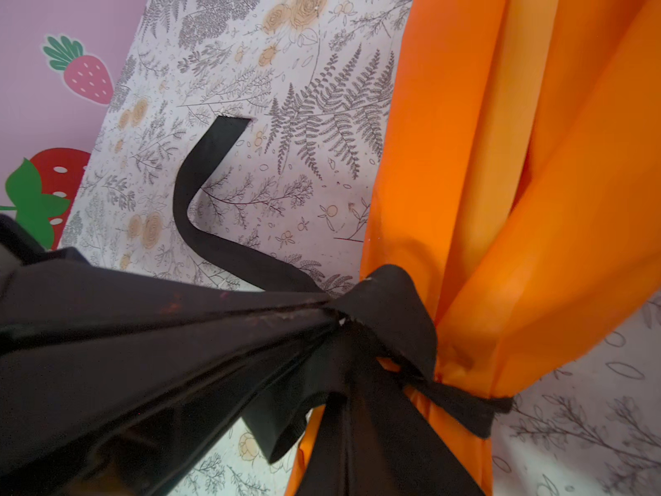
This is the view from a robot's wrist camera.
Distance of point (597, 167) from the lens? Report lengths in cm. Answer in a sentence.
From the lens, point (597, 167) is about 7.3 cm away.
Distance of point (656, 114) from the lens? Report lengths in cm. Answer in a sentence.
From the lens, point (656, 114) is about 6.6 cm away.
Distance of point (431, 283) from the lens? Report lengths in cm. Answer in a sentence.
From the lens, point (431, 283) is about 10.8 cm away.
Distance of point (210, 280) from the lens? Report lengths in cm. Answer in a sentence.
From the lens, point (210, 280) is about 25.0 cm away.
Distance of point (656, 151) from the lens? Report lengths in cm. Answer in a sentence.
From the lens, point (656, 151) is about 6.6 cm away.
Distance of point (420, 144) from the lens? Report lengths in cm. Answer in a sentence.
From the lens, point (420, 144) is about 11.8 cm away.
